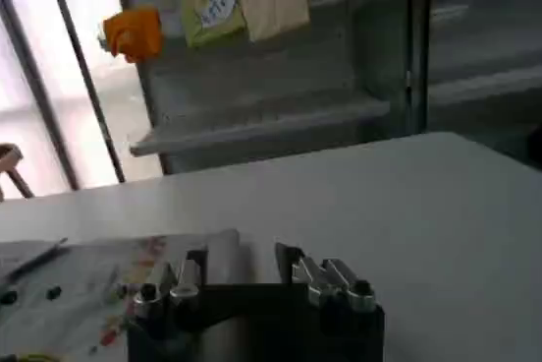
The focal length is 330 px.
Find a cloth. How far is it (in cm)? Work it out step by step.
Pixel: (211, 17)
Edges: (183, 23), (244, 23)
Apparent size = 244 - 183 = 61 px
Actual size ~ 19.2 cm
Depth = focal length * actual size / apparent size = 330 * 19.2 / 61 = 103.9 cm
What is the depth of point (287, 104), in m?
1.28
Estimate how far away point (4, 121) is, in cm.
185.6
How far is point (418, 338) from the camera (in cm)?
21.3
